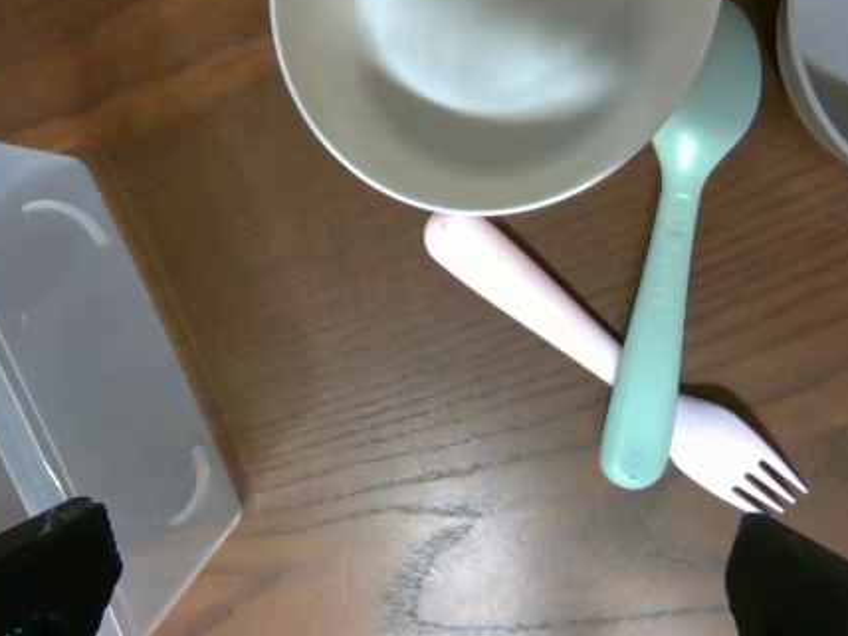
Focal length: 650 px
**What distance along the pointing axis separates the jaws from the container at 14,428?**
6.1 cm

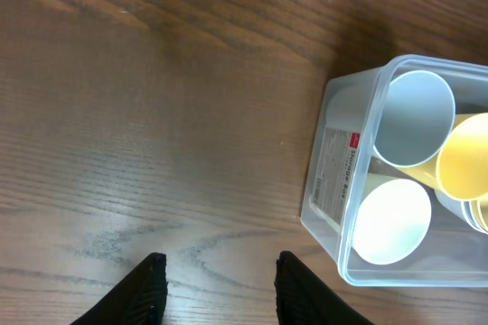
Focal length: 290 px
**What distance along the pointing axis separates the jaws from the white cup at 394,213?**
13.2 cm

